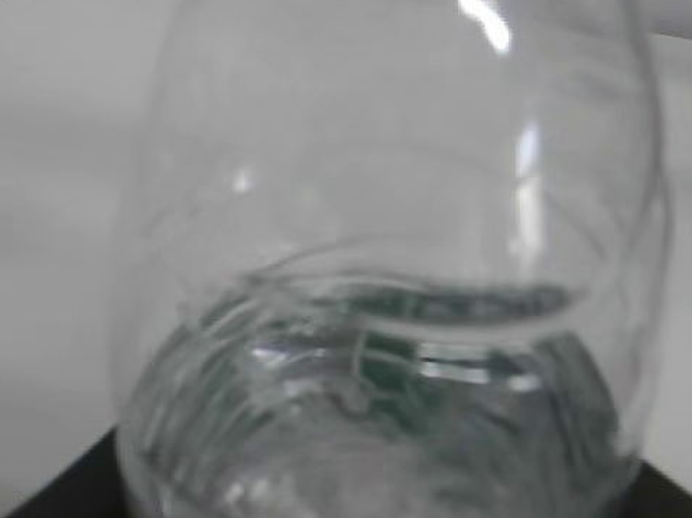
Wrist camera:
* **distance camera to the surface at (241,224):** 30 centimeters
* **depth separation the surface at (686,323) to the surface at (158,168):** 5 centimeters
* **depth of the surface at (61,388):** 22 centimeters
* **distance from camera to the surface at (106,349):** 23 centimeters
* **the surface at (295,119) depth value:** 37 centimeters
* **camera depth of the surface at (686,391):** 25 centimeters
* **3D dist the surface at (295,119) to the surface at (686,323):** 21 centimeters
